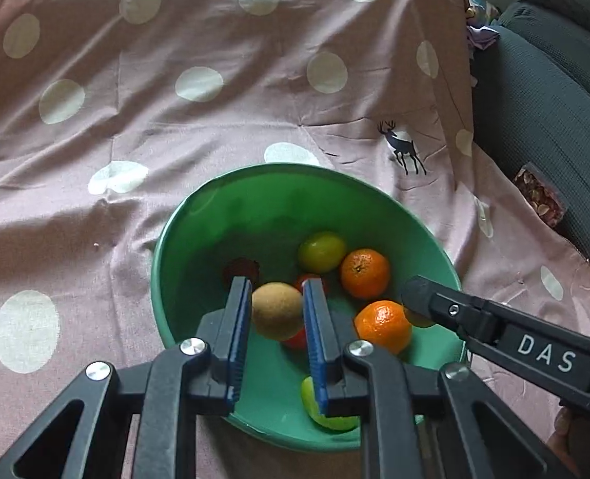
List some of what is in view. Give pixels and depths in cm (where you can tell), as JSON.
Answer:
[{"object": "dark grey sofa", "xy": [577, 89]}, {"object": "green bowl", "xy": [189, 253], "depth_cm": 20.7}, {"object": "small brown fruit", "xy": [277, 310], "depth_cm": 12.6}, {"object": "pink cloth", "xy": [85, 192]}]

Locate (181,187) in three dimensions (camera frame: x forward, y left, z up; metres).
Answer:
(0.291, 0.111, 0.050)

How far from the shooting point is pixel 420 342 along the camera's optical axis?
21.8cm

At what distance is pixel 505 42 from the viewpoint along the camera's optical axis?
1.726ft

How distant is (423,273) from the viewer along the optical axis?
0.771ft

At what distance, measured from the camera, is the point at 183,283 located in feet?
0.675

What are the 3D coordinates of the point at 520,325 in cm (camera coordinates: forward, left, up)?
(7.6, -6.9, -2.8)

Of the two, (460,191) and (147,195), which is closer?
(147,195)

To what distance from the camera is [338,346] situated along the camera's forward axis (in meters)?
0.088

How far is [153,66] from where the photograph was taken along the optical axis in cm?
35.5

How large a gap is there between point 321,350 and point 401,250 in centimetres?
18.4

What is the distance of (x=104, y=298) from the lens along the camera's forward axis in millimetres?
196

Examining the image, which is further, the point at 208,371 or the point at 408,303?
the point at 408,303

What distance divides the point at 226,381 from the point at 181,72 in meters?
0.423

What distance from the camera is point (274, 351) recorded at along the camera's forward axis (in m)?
0.217

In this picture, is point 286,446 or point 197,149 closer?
point 286,446

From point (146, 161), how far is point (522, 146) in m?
0.631

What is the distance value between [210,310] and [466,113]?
56.7cm
